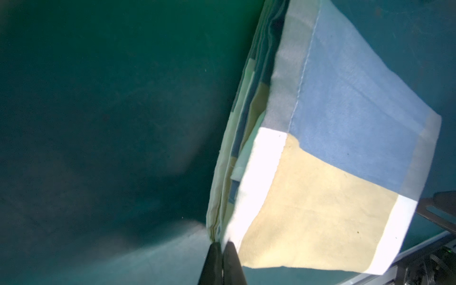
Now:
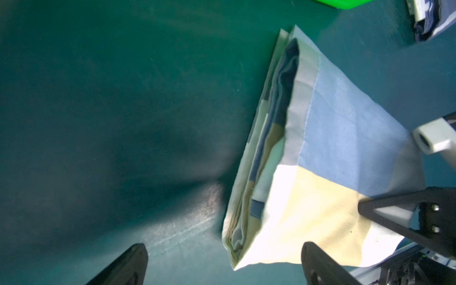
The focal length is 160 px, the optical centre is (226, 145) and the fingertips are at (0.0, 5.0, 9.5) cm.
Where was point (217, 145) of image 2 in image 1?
[183, 140]
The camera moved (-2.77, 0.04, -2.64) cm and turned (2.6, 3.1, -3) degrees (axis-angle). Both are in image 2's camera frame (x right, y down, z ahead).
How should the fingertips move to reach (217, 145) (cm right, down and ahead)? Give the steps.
In image 1: (183, 140)
Lens distortion: small
Without the rotation = (183, 140) rotated by (-2.6, -3.1, 3) degrees = (174, 145)
Disparity in x = 174 - 217 = -43 px
Pixels from centre = 174 - 226 = -52 px
Depth = (focal length · move right - pixels from centre · move ahead) / disparity = (160 · (-2.77) - (-52) · (-2.64)) / (-43) = (-443.2 - 137.28) / (-43) = -580.48 / (-43) = 13.5 cm
Right of the camera = (x - centre x) · depth / focal length = (217 - 226) · 13.5 / 160 = -0.8 cm
Down from the camera = (y - centre y) · depth / focal length = (145 - 145) · 13.5 / 160 = 0.0 cm
Offset = (right, down, depth) - fingertips = (-0.8, 0.0, 13.5) - (0.0, 5.0, 9.5) = (-0.8, -5.0, 4.0) cm
Would closing now pinch that exact spot? no
